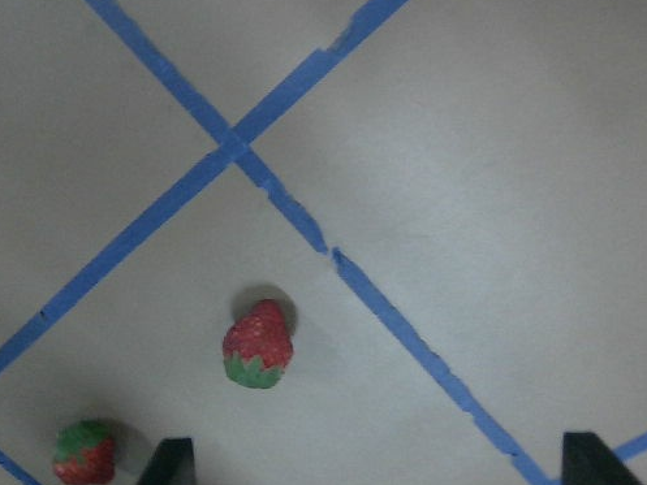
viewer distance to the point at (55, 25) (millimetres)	245
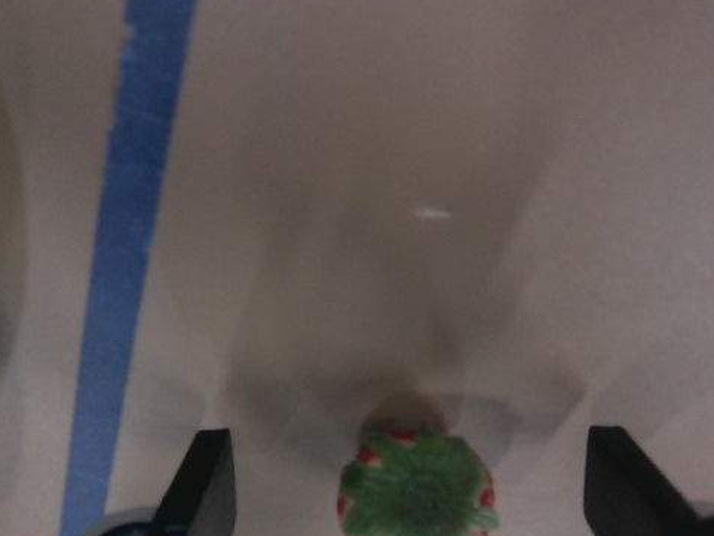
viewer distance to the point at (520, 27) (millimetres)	106
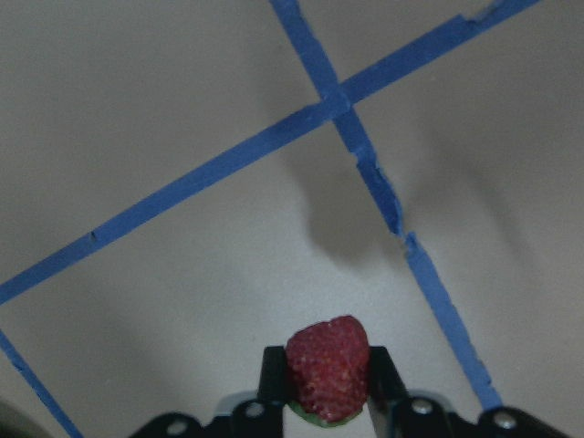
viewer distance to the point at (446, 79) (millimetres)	160
